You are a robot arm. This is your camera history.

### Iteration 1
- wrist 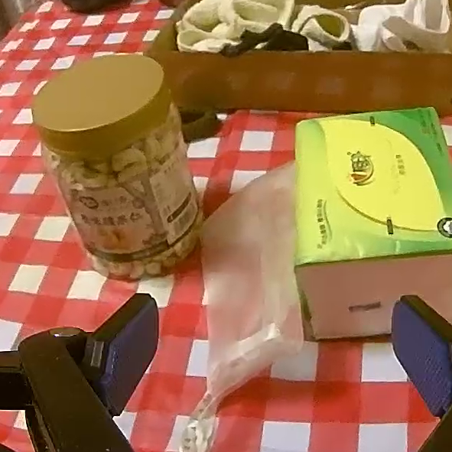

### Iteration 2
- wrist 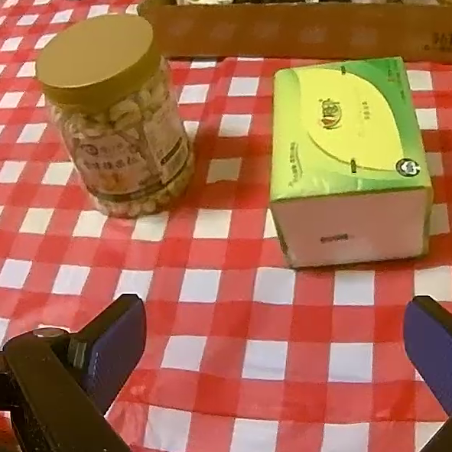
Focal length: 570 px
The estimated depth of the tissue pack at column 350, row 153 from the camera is 353 millimetres.
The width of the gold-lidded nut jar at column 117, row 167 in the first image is 92 millimetres.
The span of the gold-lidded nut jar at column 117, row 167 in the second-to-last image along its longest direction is 163 millimetres.
